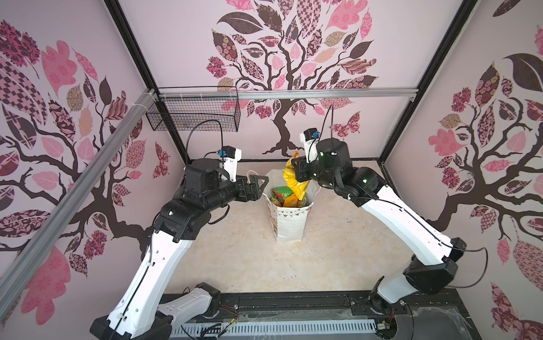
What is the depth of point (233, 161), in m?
0.542
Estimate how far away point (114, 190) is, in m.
0.722
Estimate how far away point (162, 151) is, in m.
1.020
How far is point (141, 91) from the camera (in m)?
0.872
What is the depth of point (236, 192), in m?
0.533
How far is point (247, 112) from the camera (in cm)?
104.3
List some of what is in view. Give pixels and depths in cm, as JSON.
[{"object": "black wire basket", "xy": [216, 110], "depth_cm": 109.3}]
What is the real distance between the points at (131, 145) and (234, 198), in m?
0.560
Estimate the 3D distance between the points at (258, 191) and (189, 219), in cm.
19.2
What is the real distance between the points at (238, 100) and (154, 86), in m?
0.362
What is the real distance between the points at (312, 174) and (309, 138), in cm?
9.6
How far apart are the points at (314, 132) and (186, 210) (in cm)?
36.7
